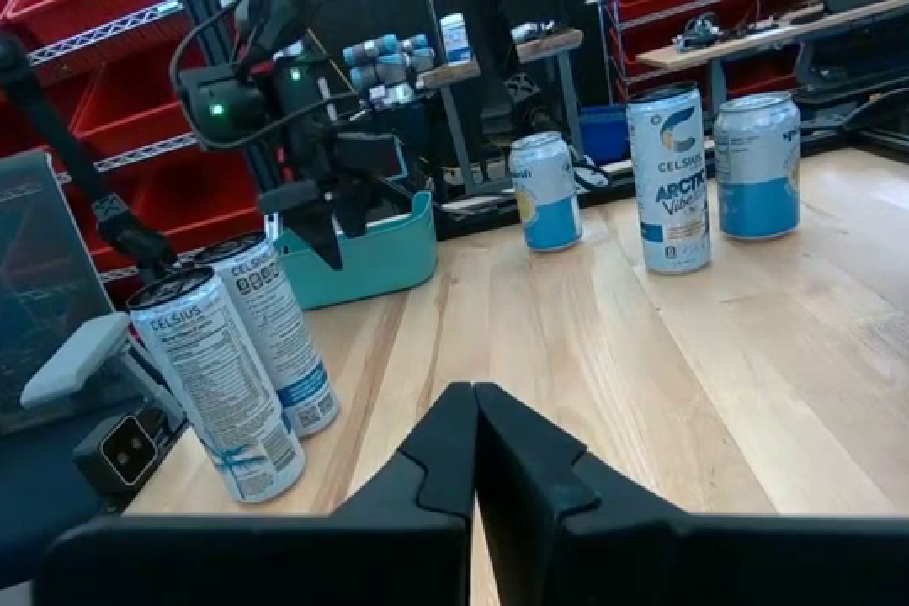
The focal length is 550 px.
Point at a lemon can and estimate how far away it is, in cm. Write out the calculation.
Location: (541, 160)
Endpoints: (535, 136), (557, 249)
Span in pixels = √((557 - 535)² + (249 - 136)²) = 115 px
Actual span ≈ 12.8 cm
Depth = focal length · actual span / span in pixels = 550 · 12.8 / 115 = 61.2 cm
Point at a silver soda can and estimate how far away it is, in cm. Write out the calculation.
Location: (758, 125)
Endpoints: (756, 95), (756, 238)
Span in pixels = 238 - 95 = 143 px
Actual span ≈ 12.6 cm
Depth = focal length · actual span / span in pixels = 550 · 12.6 / 143 = 48.5 cm
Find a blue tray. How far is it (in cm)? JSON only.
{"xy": [391, 258], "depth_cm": 62.9}
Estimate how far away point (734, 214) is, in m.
0.509
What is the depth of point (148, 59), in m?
1.847
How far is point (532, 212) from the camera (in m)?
0.610
